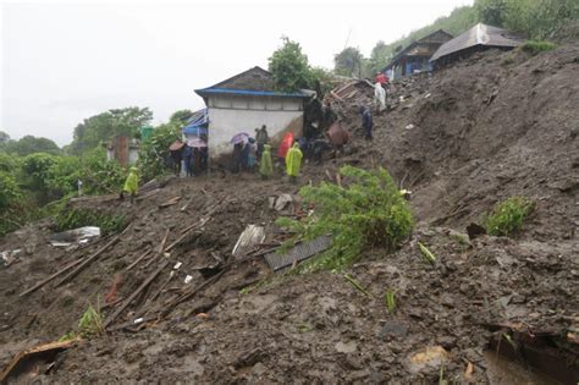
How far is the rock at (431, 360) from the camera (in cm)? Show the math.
Endpoints: (407, 362), (449, 354)
Real size ~ 32.8 cm
Size in pixels = sqrt((449 - 407)**2 + (362 - 354)**2) = 43 px
Focal length ~ 400 px
Depth = focal length * real size / size in pixels = 400 * 32.8 / 43 = 305.1 cm
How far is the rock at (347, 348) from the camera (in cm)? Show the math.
Endpoints: (334, 347), (357, 347)
Real size ~ 18.5 cm
Size in pixels = 357 - 334 = 23 px
Depth = focal length * real size / size in pixels = 400 * 18.5 / 23 = 321.7 cm
